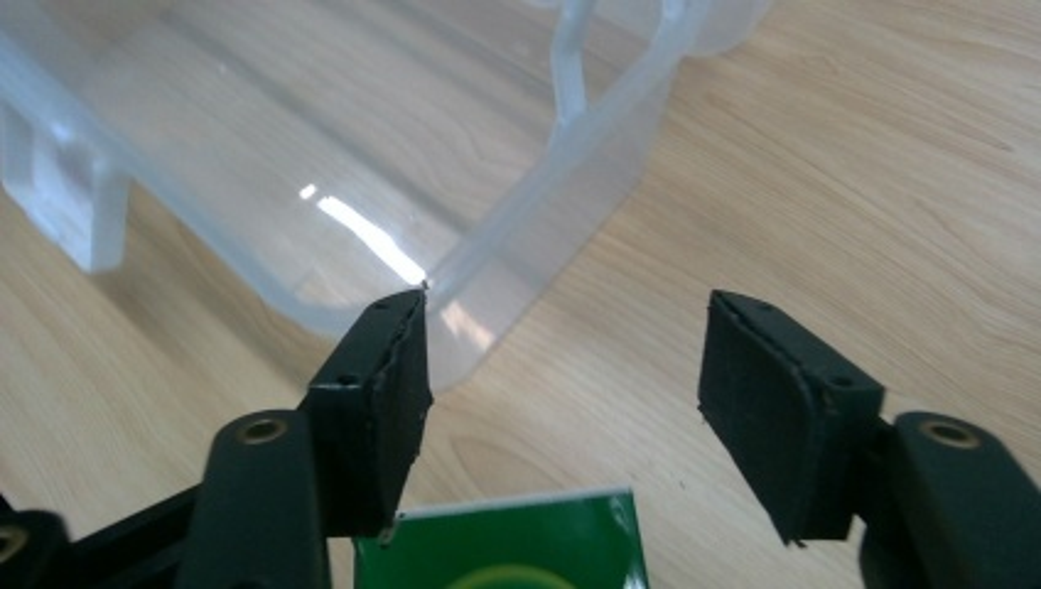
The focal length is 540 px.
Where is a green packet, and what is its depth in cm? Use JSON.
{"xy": [548, 541], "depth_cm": 13.5}
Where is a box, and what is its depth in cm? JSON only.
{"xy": [391, 143], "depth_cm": 28.2}
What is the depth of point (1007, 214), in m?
0.253
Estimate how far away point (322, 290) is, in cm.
25.0
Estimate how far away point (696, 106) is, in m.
0.286
